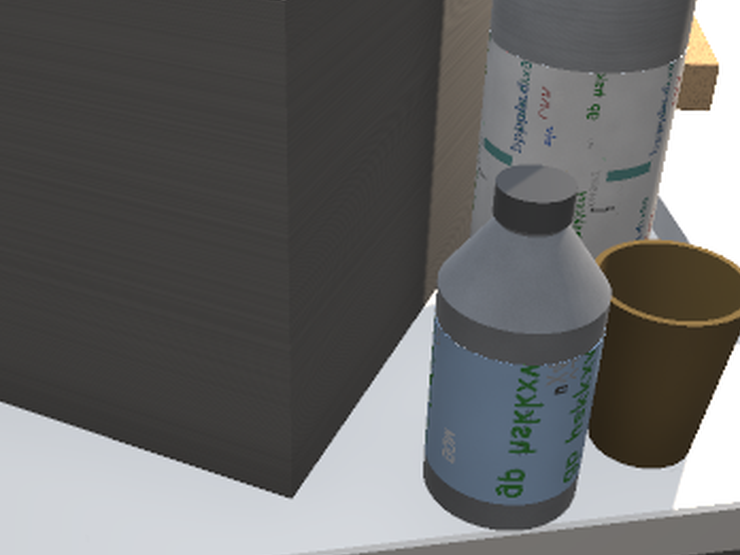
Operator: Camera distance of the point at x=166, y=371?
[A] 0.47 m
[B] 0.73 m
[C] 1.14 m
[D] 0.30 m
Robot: [A] 0.47 m
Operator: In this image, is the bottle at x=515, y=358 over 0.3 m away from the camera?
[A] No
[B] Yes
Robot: [B] Yes
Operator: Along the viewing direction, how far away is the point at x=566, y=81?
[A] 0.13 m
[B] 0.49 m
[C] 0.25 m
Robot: [B] 0.49 m
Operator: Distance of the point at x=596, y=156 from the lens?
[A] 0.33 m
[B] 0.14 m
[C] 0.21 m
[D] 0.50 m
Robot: [D] 0.50 m
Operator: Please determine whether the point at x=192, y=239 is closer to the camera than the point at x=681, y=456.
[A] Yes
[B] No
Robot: [A] Yes
